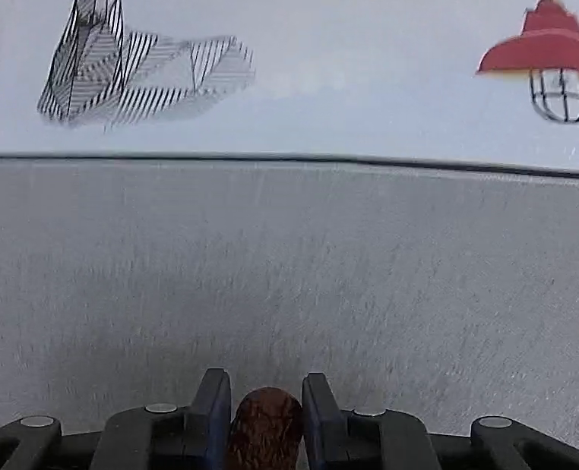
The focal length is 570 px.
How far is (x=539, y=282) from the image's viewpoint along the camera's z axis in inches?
7.70

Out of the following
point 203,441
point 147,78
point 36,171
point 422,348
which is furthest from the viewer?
point 147,78

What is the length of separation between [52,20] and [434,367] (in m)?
0.297

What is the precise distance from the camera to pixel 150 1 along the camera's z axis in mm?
302

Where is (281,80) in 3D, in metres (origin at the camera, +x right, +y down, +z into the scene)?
(-0.004, -0.077, 0.275)

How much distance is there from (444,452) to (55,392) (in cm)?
15.4

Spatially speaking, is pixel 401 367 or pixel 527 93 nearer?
pixel 401 367

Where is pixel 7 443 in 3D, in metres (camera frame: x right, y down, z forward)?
(-0.045, 0.034, 0.080)

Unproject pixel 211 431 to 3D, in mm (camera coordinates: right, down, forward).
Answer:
(-15, 38, 105)

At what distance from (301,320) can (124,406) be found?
0.070 meters

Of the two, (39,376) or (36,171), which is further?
(36,171)

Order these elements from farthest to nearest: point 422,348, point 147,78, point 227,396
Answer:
point 147,78
point 422,348
point 227,396

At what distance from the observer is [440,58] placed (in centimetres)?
26.4

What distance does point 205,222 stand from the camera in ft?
0.764

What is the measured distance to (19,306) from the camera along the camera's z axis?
0.218m

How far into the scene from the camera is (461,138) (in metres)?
0.241

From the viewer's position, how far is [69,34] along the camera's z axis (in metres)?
0.311

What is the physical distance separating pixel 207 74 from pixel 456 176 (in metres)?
0.137

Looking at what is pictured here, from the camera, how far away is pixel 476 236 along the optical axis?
0.211 metres

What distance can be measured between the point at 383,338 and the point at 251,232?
0.069 meters

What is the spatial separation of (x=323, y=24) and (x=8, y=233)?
187mm

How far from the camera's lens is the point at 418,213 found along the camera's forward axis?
8.73 inches

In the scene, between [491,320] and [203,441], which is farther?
[491,320]
